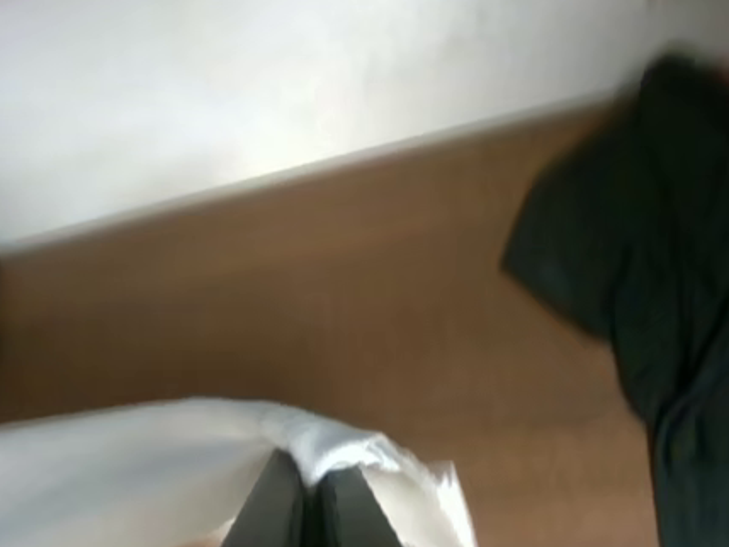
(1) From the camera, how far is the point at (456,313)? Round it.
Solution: 0.64 metres
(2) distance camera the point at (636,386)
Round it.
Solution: 0.55 metres
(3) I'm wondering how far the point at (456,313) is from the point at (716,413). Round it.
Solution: 0.25 metres
